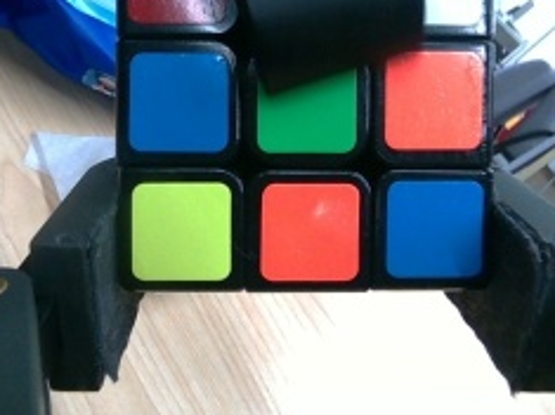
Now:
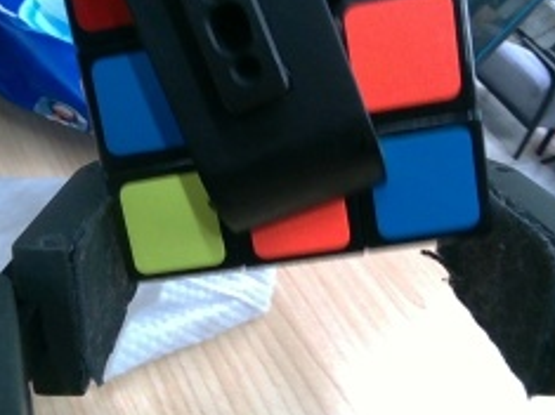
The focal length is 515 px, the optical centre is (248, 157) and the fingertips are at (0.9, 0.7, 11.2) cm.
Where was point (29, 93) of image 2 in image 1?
[79, 65]
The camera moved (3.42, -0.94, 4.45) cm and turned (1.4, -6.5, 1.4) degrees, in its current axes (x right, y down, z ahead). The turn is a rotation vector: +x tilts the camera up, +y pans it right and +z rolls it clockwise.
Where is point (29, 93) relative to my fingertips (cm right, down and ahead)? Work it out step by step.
In image 1: (79, 65)
Lens distortion: small
With the camera's turn undone = (79, 65) rotated by (-1.4, 6.5, -1.4) degrees = (140, 84)
Shift in x = 140 - 29 = 111 px
Pixels from centre = 140 - 248 = -108 px
Depth = (focal length * move right - pixels from centre * move ahead) / shift = (515 * 3.42 - (-108) * 4.45) / 111 = (1761.3 - (-480.6)) / 111 = 2241.9 / 111 = 20.2 cm
Right of the camera = (x - centre x) * depth / focal length = (29 - 248) * 20.2 / 515 = -8.6 cm
Down from the camera = (y - centre y) * depth / focal length = (93 - 157) * 20.2 / 515 = -2.5 cm
Offset = (right, down, depth) - fingertips = (-8.6, -2.5, 20.2) - (0.9, 0.7, 11.2) = (-9.5, -3.2, 9.0) cm
Between the fingers? no
